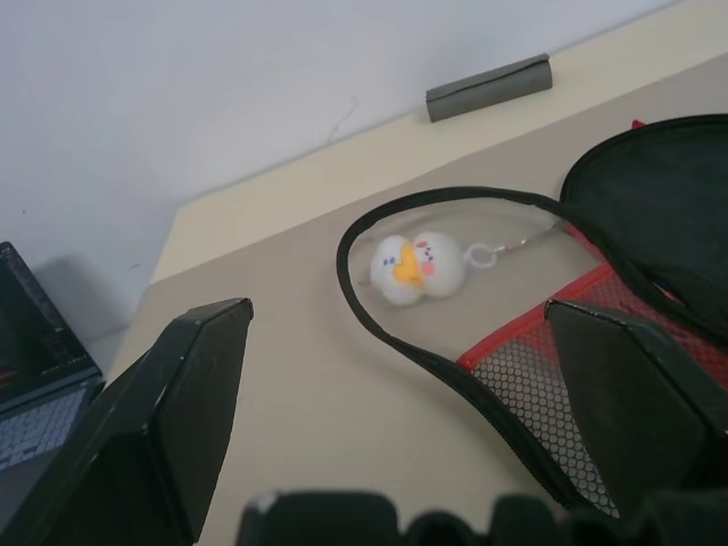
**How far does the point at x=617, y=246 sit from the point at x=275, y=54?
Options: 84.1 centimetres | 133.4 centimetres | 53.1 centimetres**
53.1 centimetres

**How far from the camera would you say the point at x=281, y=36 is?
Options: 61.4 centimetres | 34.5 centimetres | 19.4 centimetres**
61.4 centimetres

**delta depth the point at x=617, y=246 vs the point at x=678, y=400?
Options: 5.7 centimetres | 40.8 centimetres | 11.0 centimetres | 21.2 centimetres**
21.2 centimetres

